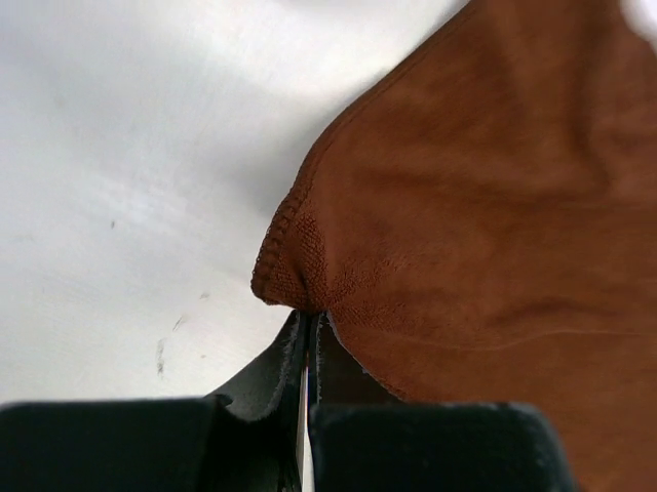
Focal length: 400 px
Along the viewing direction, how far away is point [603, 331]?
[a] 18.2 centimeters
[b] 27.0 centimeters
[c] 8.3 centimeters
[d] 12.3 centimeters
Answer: b
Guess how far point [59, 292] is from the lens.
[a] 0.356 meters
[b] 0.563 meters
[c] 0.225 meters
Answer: c
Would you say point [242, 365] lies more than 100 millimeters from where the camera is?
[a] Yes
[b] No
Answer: a
